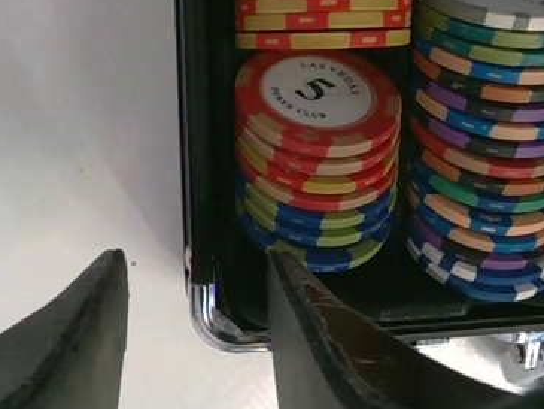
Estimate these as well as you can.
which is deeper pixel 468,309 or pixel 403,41 pixel 468,309
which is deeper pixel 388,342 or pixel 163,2 pixel 163,2
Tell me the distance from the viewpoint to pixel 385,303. 6.2 inches
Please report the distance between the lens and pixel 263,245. 6.1 inches
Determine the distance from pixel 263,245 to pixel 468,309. 2.1 inches
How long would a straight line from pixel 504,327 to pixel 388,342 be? 3.5 inches
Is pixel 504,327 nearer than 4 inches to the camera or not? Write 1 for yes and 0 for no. 0
